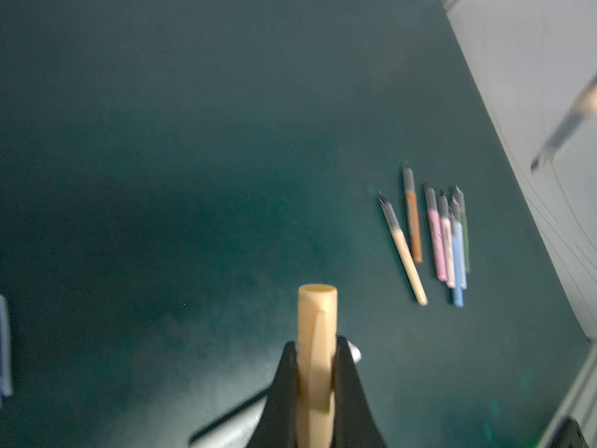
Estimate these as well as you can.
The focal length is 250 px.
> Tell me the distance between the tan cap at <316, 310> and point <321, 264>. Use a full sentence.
Point <321, 264> lies at a distance from the tan cap at <316, 310> of about 0.17 m.
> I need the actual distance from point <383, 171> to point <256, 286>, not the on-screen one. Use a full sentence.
The segment joining point <383, 171> and point <256, 286> has a length of 0.20 m.
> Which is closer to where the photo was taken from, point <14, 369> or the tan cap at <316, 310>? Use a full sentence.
Between point <14, 369> and the tan cap at <316, 310>, the one more in the foreground is the tan cap at <316, 310>.
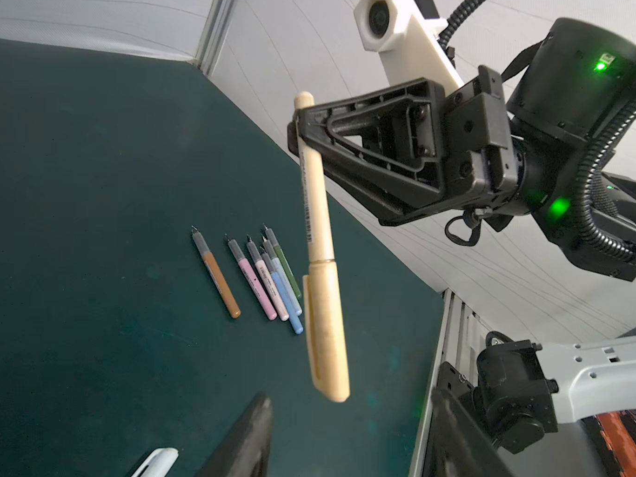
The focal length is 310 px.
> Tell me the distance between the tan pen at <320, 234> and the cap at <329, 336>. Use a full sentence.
The cap at <329, 336> lies at a distance from the tan pen at <320, 234> of about 0.04 m.
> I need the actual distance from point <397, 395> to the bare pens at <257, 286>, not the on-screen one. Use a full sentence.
The segment joining point <397, 395> and the bare pens at <257, 286> has a length of 0.22 m.
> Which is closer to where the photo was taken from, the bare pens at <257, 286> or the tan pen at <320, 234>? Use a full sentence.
Between the bare pens at <257, 286> and the tan pen at <320, 234>, the one more in the foreground is the tan pen.
